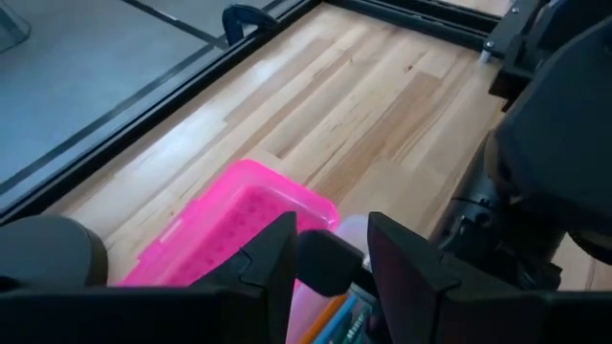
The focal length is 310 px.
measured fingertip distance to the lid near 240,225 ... 9.5 inches
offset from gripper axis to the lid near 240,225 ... left 3.3 inches / down 4.3 inches
